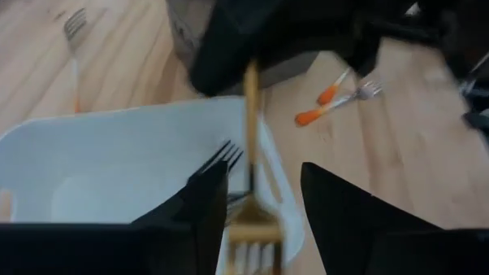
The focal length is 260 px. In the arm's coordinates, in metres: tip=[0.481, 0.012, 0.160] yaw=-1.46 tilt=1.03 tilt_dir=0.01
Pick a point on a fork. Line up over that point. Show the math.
Fork: pixel (76, 22)
Going straight down, the gripper lands at: (227, 263)
Error right in the picture ≈ -0.228 m
Error up in the picture ≈ 0.292 m
Picture right, in the arm's axes = (cos(yaw), sin(yaw)) = (cos(-1.46), sin(-1.46)) = (0.111, -0.994)
Picture up, in the arm's axes = (-sin(yaw), cos(yaw)) = (0.994, 0.111)
Move = error right * picture right + error up * picture up = -0.228 * (0.111, -0.994) + 0.292 * (0.994, 0.111) = (0.265, 0.259) m
Goal = tip + move = (0.481, 0.012) + (0.265, 0.259) = (0.746, 0.271) m
Distance to move = sqrt(0.265^2 + 0.259^2) = 0.371 m
Lined up already (within 0.02 m)? 0.371 >= 0.02, so no
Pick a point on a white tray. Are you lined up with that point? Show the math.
White tray: pixel (89, 168)
Going straight down, the gripper lands at: (227, 263)
Error right in the picture ≈ -0.138 m
Error up in the picture ≈ 0.076 m
Picture right, in the arm's axes = (cos(yaw), sin(yaw)) = (cos(-1.46), sin(-1.46)) = (0.111, -0.994)
Picture up, in the arm's axes = (-sin(yaw), cos(yaw)) = (0.994, 0.111)
Move = error right * picture right + error up * picture up = -0.138 * (0.111, -0.994) + 0.076 * (0.994, 0.111) = (0.060, 0.146) m
Goal = tip + move = (0.481, 0.012) + (0.060, 0.146) = (0.541, 0.158) m
Distance to move = sqrt(0.060^2 + 0.146^2) = 0.158 m
Lined up (within 0.02 m)? 0.158 >= 0.02, so no
